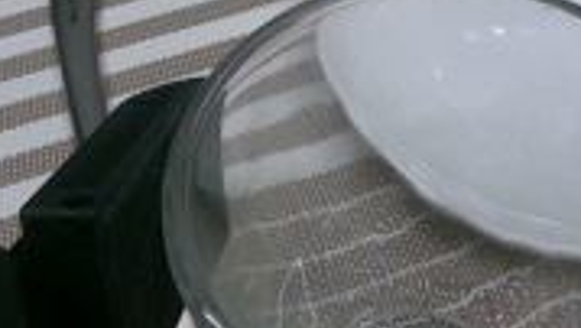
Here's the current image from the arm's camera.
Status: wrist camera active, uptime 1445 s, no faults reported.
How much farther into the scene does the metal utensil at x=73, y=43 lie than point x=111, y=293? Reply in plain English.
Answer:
Around 0.174 meters deeper.
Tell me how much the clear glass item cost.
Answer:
Can't tell from the photo
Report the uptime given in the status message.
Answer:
1445 s
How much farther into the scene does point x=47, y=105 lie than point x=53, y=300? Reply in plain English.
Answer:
It's 0.165 meters farther away.
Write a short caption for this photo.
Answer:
Tableware on a patterned cloth
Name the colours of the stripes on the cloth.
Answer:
Brown and white
